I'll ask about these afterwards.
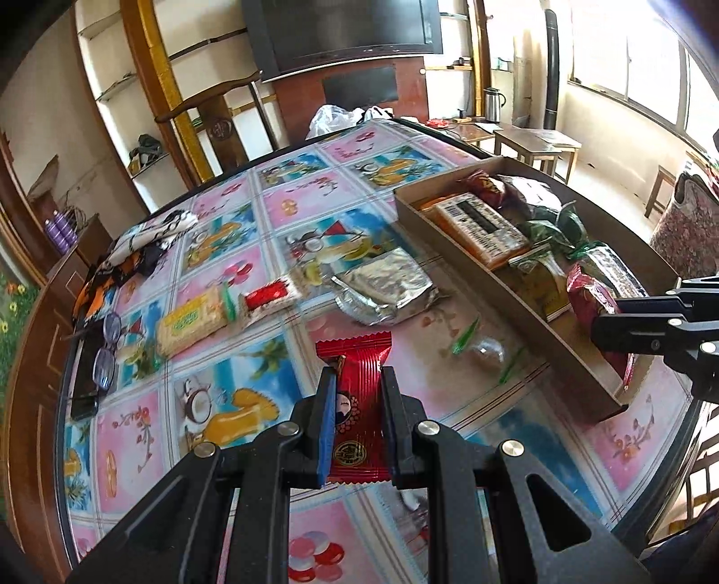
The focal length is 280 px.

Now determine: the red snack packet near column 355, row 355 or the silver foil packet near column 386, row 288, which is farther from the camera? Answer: the silver foil packet
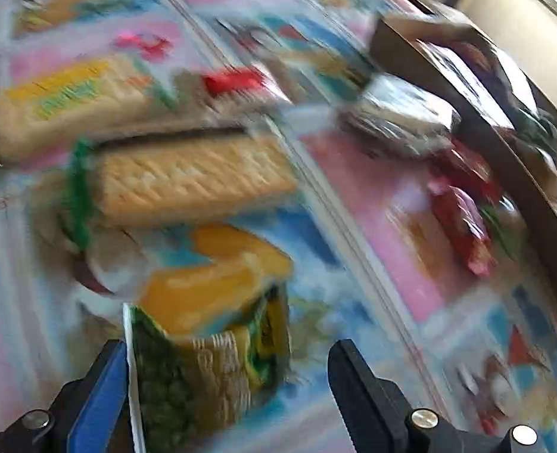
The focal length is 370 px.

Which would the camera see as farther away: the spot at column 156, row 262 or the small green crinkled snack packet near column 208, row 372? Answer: It's the spot at column 156, row 262.
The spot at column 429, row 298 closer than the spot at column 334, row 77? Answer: Yes.
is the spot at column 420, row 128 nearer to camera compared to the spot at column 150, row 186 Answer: No.
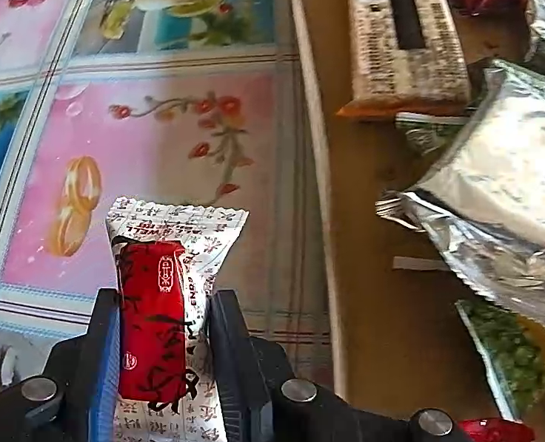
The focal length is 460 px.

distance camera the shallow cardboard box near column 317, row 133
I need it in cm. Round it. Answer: Roughly 17 cm.
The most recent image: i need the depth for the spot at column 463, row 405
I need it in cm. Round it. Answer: Close to 16 cm.
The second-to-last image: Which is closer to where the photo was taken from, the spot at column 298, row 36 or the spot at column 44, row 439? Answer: The spot at column 44, row 439, by the look of it.
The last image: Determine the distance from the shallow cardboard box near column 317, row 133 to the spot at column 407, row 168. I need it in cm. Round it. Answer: It comes to 5 cm.
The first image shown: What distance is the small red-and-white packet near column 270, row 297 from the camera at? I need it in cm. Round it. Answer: Roughly 25 cm.
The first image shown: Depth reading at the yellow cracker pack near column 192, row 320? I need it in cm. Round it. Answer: The camera is 24 cm from the yellow cracker pack near column 192, row 320.
